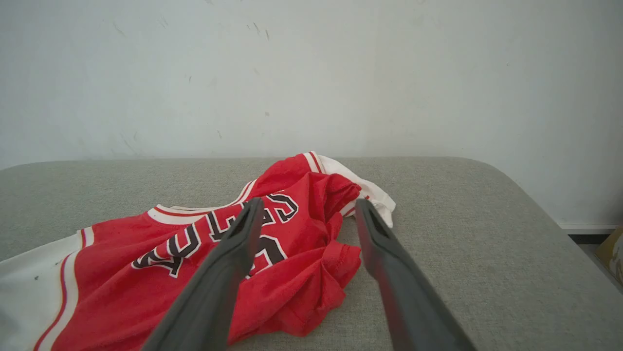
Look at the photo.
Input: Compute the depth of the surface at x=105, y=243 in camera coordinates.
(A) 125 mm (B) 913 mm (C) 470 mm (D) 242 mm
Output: (D)
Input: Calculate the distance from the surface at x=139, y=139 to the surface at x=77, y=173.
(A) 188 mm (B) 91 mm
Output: (A)
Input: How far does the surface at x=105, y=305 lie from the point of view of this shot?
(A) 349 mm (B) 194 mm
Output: (B)
